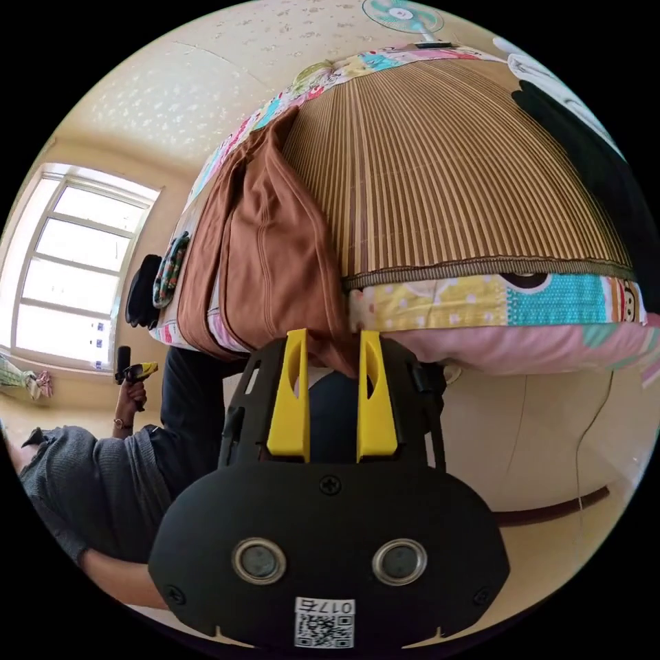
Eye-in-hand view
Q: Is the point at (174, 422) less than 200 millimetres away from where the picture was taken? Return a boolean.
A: False
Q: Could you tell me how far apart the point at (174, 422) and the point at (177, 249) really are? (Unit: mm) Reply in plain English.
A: The point at (174, 422) and the point at (177, 249) are 591 millimetres apart.
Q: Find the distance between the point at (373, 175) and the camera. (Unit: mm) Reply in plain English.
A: Along the camera's viewing axis, the point at (373, 175) is 183 millimetres out.
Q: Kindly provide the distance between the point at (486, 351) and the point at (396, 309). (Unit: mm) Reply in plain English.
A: The distance from the point at (486, 351) to the point at (396, 309) is 89 millimetres.
